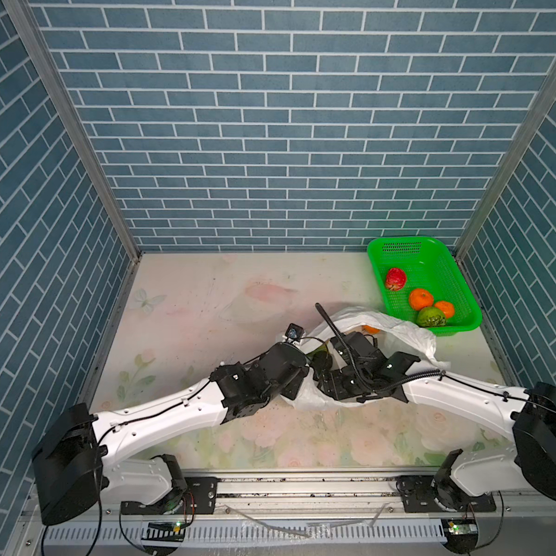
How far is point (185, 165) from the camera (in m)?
1.01
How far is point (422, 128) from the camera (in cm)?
92.8
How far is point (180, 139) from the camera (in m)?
0.95
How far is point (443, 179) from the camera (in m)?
1.05
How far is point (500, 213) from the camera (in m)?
1.07
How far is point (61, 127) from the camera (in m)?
0.89
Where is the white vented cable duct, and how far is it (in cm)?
(317, 533), 71.3 cm
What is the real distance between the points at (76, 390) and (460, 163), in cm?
126.9
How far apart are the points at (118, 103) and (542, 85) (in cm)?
107.0
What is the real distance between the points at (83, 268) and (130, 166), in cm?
33.0
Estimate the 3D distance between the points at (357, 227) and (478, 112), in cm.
46.2
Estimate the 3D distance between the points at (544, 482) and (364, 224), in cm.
87.9
